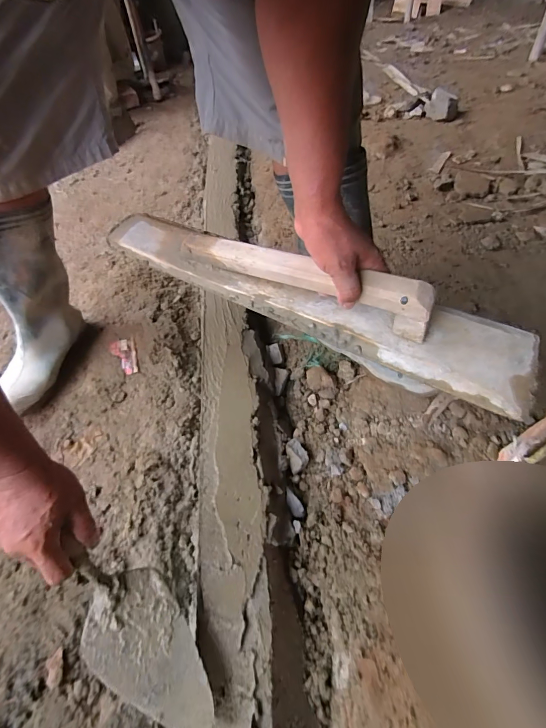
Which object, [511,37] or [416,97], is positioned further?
[511,37]

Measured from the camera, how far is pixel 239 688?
39.9cm

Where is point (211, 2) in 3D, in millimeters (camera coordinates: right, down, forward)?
(-67, -397, 342)

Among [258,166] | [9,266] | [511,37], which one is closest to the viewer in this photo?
[9,266]

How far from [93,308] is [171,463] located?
1.502 ft

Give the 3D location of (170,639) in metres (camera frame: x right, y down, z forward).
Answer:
(-0.108, 0.283, 0.405)

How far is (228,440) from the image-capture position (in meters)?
0.559

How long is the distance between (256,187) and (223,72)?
0.709 metres

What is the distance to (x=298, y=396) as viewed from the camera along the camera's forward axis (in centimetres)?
65.4

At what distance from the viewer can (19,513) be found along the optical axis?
37.1 cm

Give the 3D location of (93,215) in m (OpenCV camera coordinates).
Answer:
(-0.601, -0.500, 1.117)

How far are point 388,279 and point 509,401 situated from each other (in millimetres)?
179

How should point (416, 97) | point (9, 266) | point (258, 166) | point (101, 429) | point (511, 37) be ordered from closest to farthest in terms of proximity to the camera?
1. point (9, 266)
2. point (101, 429)
3. point (258, 166)
4. point (416, 97)
5. point (511, 37)

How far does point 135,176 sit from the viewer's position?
1268mm

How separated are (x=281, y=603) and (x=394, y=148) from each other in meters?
1.236

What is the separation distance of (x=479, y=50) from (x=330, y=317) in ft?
7.245

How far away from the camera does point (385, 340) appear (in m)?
0.418

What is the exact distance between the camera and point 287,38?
0.929 ft

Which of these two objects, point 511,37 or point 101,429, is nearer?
point 101,429

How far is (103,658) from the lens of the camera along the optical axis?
0.393 meters

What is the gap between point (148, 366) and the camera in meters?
0.724

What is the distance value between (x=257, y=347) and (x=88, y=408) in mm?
339
